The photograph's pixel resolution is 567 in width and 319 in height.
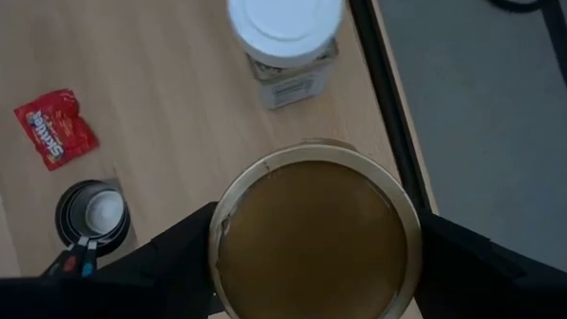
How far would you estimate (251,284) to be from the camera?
8.3 centimetres

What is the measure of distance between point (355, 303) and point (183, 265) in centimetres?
4.7

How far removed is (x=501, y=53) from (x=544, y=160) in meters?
0.43

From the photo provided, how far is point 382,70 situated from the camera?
36.6 centimetres

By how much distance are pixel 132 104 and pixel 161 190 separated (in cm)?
6.7

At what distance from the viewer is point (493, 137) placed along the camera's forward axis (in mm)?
1146

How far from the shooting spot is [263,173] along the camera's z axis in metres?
0.08

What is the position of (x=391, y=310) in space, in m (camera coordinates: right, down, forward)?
(0.029, 0.041, 0.084)

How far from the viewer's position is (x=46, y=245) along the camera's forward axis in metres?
0.37

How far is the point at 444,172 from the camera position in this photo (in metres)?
1.14

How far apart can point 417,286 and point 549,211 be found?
142.4 cm

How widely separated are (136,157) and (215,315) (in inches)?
8.68

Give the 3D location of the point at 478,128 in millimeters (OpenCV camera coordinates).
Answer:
(718, -114, 1146)

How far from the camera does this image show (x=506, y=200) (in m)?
1.14

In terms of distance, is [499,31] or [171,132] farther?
[499,31]

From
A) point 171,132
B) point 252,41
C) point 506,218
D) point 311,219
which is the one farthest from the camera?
point 506,218

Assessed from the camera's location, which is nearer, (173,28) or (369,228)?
(369,228)

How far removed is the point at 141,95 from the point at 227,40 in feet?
0.25

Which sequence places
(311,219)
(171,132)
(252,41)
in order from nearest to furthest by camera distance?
(311,219), (252,41), (171,132)

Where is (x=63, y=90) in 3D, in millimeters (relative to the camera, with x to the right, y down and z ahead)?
(-267, -84, 371)

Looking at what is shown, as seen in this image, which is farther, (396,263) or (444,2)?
(444,2)

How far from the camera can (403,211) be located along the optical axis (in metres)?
0.08

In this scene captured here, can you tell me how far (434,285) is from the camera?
0.264ft
